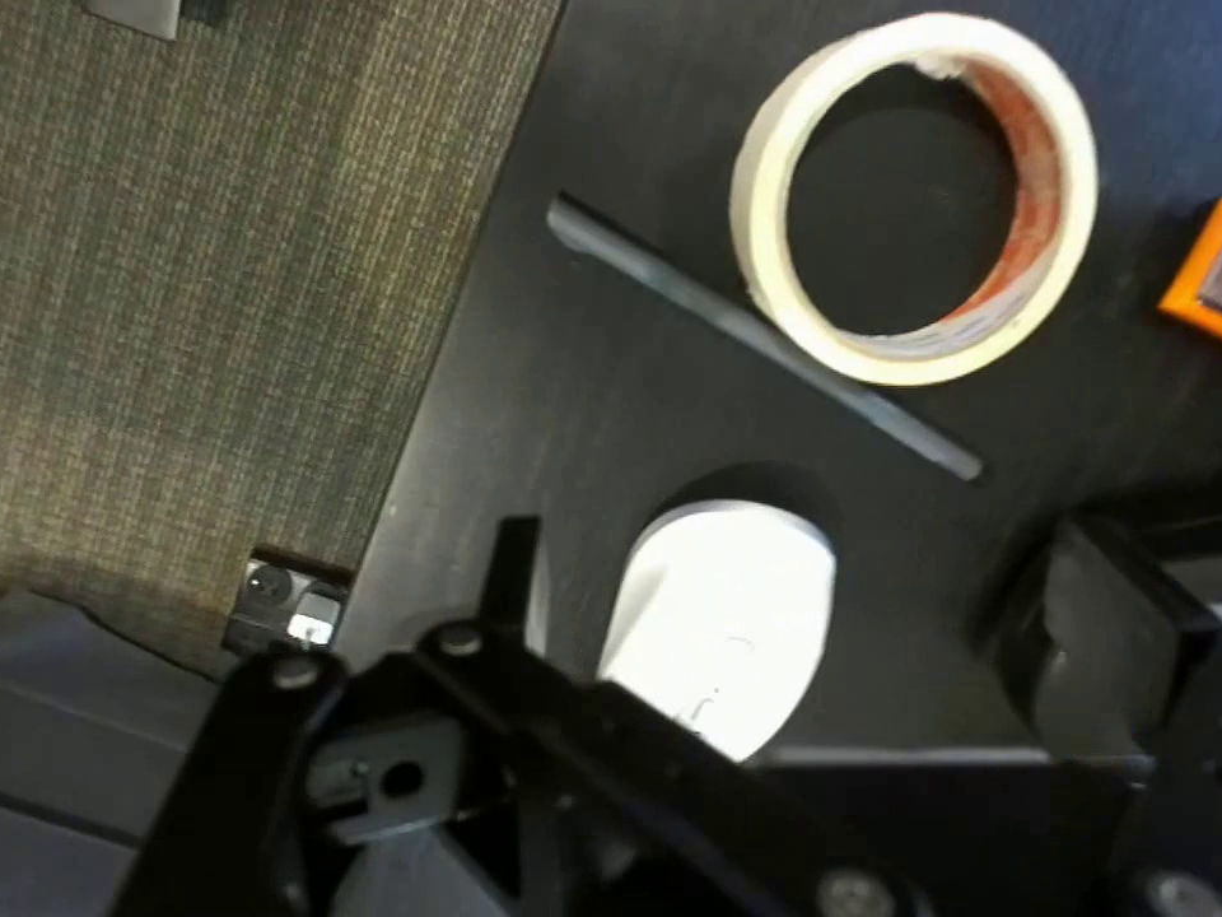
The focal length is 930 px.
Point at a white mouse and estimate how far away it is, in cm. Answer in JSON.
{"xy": [721, 615], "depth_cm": 27.4}
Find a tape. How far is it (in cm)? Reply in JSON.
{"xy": [964, 49], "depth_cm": 23.0}
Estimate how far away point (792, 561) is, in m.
0.28
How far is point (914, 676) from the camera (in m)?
0.32
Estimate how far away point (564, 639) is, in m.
0.30
